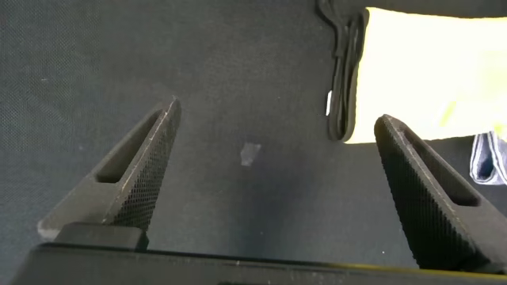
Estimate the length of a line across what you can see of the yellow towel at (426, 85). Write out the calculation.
Physical size ≈ 14.7 cm
Edge pixels: (426, 16), (426, 138)
Size in the image = 138 - 16 = 122 px
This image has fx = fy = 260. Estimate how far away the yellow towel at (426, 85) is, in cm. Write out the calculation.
Distance from the camera = focal length * physical size / size in the image = 260 * 14.7 / 122 = 31.3 cm
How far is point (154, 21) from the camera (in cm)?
22.9
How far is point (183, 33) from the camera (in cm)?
23.8
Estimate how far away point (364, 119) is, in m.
0.294
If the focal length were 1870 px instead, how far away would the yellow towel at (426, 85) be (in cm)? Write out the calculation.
Distance from the camera = focal length * physical size / size in the image = 1870 * 14.7 / 122 = 225.3 cm
